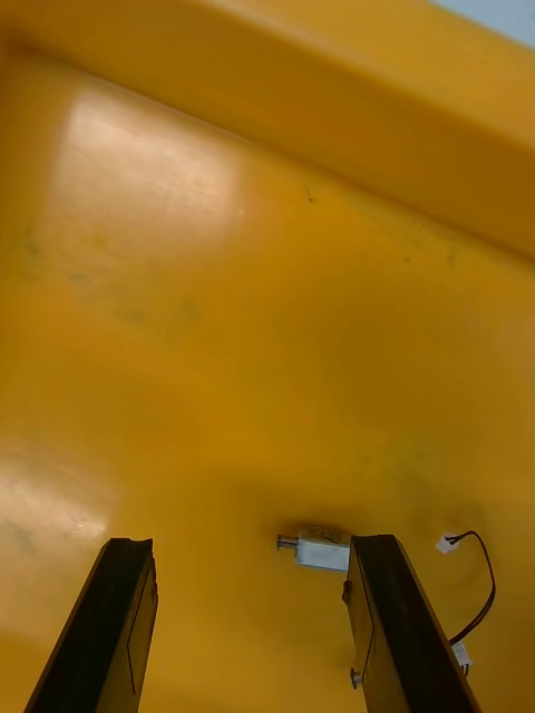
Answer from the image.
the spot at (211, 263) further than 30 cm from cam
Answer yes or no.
No
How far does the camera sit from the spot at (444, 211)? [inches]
Roughly 5.7 in.
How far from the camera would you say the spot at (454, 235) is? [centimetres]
14.8 cm.
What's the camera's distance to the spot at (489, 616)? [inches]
Looks like 6.9 in.
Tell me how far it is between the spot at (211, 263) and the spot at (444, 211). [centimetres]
Best guess: 8.0 cm.
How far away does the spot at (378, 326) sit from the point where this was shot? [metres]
Roughly 0.155 m from the viewpoint.
